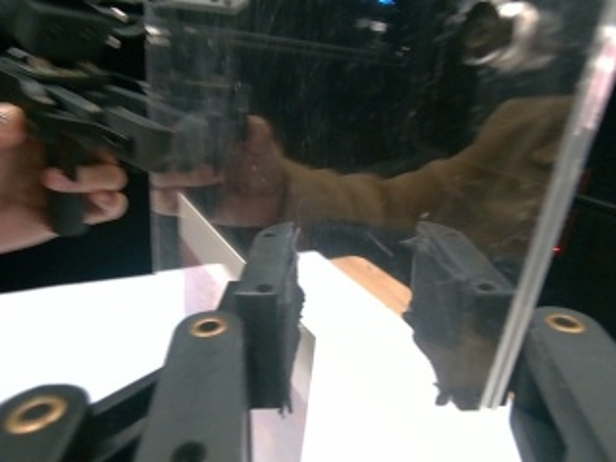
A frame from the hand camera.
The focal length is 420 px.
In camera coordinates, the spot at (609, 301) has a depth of 64.9 in.
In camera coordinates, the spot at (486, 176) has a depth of 2.5 in.
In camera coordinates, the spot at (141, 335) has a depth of 18.8 in.
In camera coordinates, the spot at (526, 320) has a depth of 2.5 in.
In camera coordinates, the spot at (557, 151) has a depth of 2.2 in.
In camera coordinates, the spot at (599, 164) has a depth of 64.1 in.
